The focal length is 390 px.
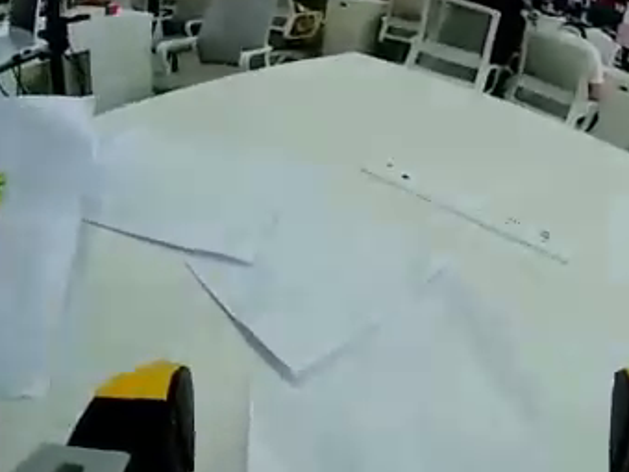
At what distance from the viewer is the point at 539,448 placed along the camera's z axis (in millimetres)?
212

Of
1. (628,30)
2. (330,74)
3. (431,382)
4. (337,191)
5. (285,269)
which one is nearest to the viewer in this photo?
(431,382)

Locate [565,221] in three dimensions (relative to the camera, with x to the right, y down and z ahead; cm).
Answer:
(33.4, -1.5, 44.5)

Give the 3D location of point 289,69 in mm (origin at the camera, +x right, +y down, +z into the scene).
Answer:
(-74, -401, 891)

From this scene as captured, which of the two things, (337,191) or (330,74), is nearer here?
(337,191)

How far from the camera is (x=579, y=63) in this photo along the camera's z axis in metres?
1.694

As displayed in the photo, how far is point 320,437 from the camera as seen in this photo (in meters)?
0.231

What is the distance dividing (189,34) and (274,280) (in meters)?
2.544

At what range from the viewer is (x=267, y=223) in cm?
40.8

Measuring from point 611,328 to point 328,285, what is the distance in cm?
28.3

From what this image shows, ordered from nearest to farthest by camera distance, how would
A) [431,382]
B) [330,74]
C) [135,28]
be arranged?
[431,382] < [330,74] < [135,28]

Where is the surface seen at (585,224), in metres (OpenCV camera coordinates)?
(0.367, -0.009, 0.440)

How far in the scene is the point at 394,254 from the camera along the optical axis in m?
0.379

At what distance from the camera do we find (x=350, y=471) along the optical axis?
212 millimetres

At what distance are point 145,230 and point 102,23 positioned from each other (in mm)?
1855

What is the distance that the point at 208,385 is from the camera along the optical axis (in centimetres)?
25.7

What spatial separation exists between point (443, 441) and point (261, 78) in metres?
0.787

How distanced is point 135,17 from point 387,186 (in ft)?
6.286

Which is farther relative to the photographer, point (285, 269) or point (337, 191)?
point (337, 191)

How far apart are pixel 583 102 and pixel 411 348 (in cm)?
227.7

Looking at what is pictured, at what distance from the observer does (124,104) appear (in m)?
1.901

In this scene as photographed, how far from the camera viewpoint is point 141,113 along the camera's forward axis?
0.616 m

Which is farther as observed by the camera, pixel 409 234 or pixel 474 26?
pixel 474 26
